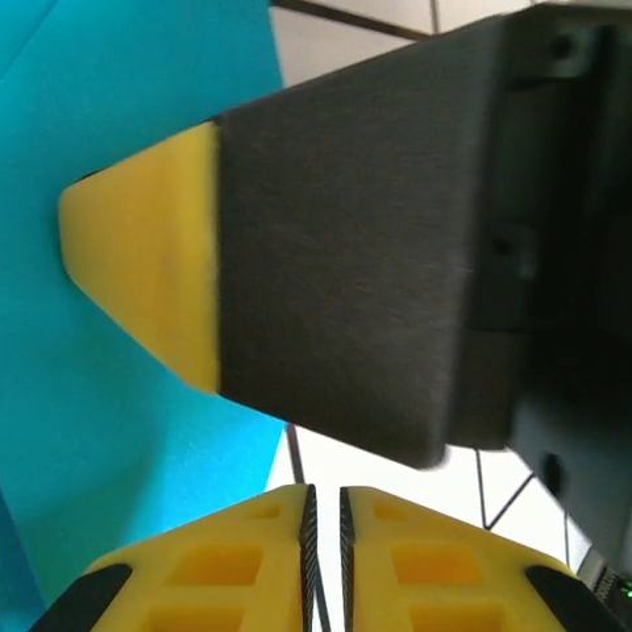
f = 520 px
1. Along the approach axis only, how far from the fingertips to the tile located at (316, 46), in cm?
About 9.0 centimetres.
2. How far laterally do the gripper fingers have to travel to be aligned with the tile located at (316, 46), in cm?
0.3 centimetres to the left.
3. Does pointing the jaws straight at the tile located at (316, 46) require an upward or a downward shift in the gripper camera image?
Up.
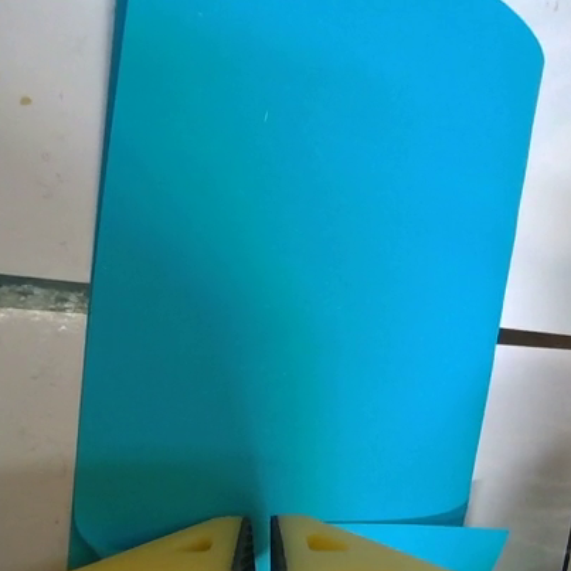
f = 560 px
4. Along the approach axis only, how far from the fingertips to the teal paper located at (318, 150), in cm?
About 2.7 centimetres.
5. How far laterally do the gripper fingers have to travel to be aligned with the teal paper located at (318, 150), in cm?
0.9 centimetres to the right.
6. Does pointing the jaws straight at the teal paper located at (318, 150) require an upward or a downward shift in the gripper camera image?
Up.
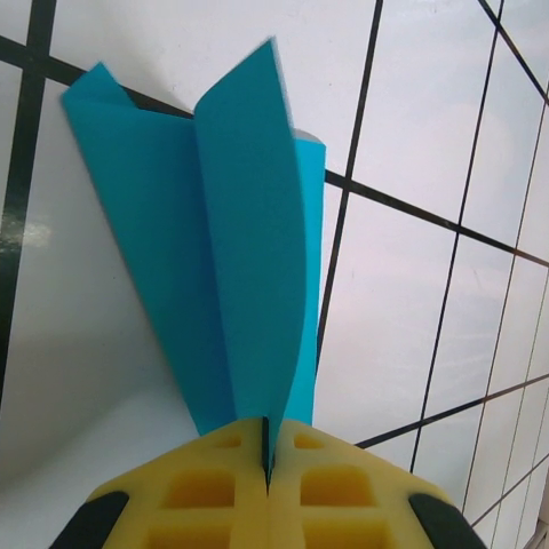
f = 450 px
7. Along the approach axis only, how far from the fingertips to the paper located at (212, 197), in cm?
About 2.1 centimetres.
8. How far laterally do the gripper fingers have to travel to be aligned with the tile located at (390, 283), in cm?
5.0 centimetres to the right.
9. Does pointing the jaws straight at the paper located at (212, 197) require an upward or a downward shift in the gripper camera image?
Up.
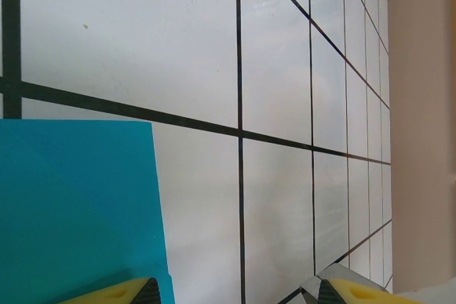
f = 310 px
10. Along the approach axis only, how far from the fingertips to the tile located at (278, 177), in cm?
About 10.2 centimetres.
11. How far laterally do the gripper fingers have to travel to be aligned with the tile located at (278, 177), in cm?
2.5 centimetres to the right.
